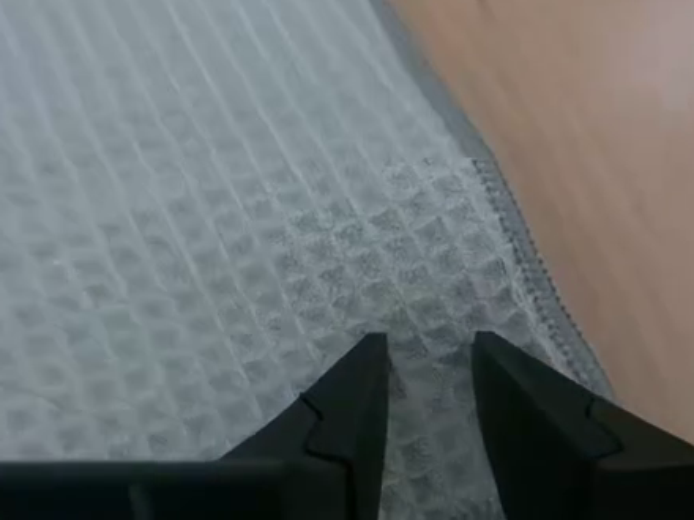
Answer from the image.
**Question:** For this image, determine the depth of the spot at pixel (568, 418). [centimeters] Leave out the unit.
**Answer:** 6.6

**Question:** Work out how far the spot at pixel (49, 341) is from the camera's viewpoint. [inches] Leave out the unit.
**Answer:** 4.4

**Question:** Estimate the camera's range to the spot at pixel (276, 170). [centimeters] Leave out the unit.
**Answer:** 12.5

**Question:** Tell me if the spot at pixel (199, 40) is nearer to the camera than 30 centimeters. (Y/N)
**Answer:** Y.

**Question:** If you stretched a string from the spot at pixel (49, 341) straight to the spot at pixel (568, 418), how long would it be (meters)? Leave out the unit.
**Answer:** 0.104

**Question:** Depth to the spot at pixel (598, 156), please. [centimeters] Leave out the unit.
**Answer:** 13.2

